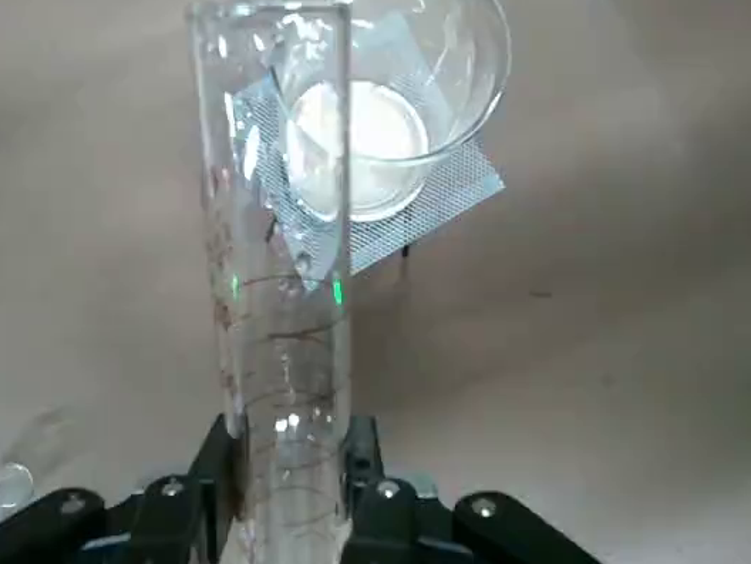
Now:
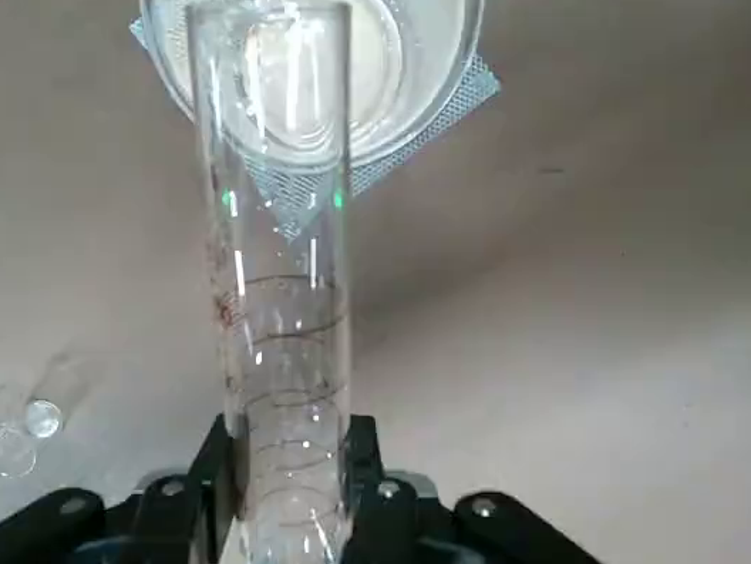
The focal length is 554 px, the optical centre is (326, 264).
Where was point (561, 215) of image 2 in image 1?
[549, 337]
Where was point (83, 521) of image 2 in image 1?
on the gripper
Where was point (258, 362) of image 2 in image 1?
moved
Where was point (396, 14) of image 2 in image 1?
[422, 118]
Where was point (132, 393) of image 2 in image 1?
[112, 468]
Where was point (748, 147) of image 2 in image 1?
[711, 296]
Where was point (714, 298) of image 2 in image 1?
[697, 436]
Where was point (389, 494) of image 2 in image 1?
on the gripper
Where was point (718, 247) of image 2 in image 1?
[695, 385]
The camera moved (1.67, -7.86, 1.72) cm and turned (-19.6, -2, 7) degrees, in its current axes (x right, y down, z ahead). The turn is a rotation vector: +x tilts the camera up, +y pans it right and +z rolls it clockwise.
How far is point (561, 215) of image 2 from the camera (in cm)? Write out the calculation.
Match in image 1: (549, 337)
Lens distortion: small
Without the rotation = (549, 337) rotated by (19.6, 2, -7) degrees = (573, 115)
Shift in y = 115 - 215 = -100 px
Pixels from centre = 115 - 264 = -149 px
Depth = (focal length · move down - pixels from centre · move ahead) / shift = (554 · (-7.86) - (-149) · 1.72) / (-100) = (-4354.44 - (-256.28)) / (-100) = -4098.16 / (-100) = 41.0 cm
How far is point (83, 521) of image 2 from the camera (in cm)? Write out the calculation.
Match in image 1: it moves with the camera, so can't triangulate
Depth by eye ≈ 10.0 cm
